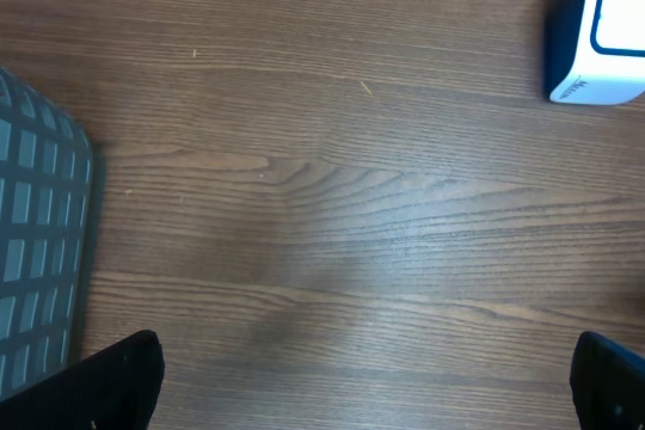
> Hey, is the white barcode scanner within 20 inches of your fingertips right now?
Yes
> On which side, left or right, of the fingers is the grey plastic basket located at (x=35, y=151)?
left
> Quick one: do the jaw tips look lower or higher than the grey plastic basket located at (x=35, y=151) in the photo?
Lower
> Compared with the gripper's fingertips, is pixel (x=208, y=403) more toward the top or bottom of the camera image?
Bottom
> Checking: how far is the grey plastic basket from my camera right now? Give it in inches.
10.5
